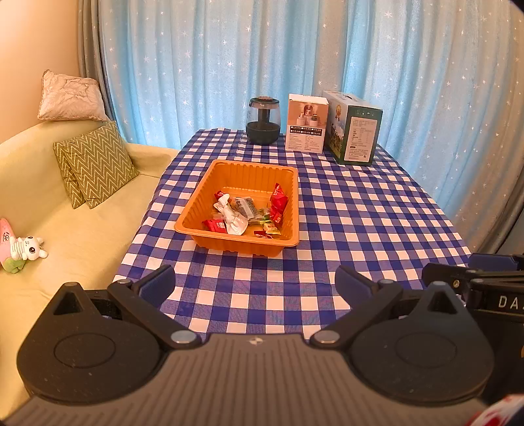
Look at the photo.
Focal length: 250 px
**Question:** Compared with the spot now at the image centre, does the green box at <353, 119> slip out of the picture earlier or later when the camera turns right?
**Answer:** later

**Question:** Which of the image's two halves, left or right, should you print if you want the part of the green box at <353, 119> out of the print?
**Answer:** left

